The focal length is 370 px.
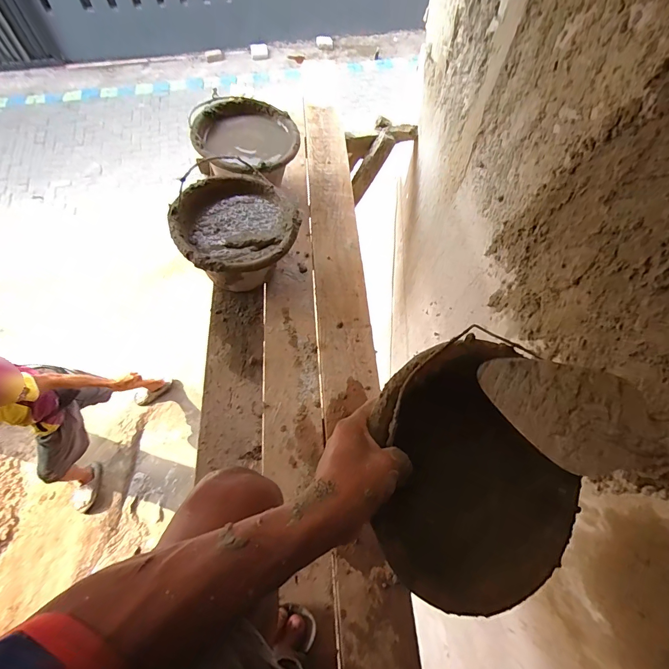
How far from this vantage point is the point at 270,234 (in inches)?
30.48

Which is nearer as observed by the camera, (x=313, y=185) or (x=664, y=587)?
(x=664, y=587)

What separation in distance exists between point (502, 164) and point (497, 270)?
227mm

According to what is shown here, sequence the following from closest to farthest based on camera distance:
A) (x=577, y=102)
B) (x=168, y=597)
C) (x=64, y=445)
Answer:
(x=168, y=597) → (x=577, y=102) → (x=64, y=445)

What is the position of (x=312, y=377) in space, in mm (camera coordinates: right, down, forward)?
(-46, 89, 766)

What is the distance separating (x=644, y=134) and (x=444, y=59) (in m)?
0.730

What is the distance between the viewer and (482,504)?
0.455 metres

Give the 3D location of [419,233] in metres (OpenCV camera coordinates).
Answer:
(0.304, -0.364, 1.327)

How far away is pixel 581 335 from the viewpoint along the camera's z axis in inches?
23.87

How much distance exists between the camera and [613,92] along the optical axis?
0.520 meters

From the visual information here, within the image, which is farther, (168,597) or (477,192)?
(477,192)

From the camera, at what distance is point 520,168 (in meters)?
0.745

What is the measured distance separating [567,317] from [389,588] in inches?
21.04

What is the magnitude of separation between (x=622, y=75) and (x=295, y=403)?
0.719 m

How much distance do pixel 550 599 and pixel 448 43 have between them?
52.51 inches

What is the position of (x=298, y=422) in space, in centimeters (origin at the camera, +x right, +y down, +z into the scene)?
(-6.9, 17.1, 72.1)

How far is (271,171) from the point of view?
852 mm

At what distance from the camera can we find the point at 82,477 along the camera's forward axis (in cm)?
234.7

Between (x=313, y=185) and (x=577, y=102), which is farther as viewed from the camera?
(x=313, y=185)

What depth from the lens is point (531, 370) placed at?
344 millimetres

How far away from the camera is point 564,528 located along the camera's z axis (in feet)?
1.280

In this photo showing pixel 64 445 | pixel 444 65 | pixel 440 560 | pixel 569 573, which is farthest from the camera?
pixel 64 445

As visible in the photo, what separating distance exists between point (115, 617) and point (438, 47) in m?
1.317
